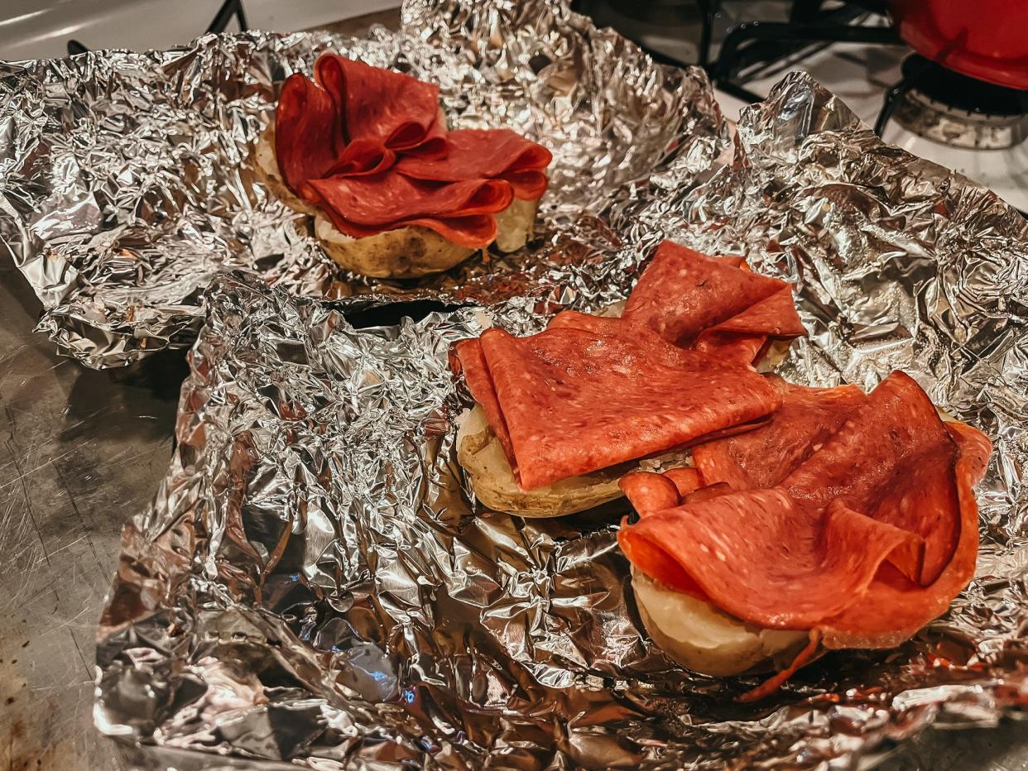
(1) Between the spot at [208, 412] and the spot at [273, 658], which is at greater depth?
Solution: the spot at [208, 412]
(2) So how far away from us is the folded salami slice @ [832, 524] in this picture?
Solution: 24.8 cm
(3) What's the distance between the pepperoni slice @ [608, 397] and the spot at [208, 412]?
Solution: 12.3 cm
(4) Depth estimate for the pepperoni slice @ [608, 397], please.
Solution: 28.2 cm
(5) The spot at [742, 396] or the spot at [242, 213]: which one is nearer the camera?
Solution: the spot at [742, 396]
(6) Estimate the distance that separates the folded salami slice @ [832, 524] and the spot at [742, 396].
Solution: 4.8 cm
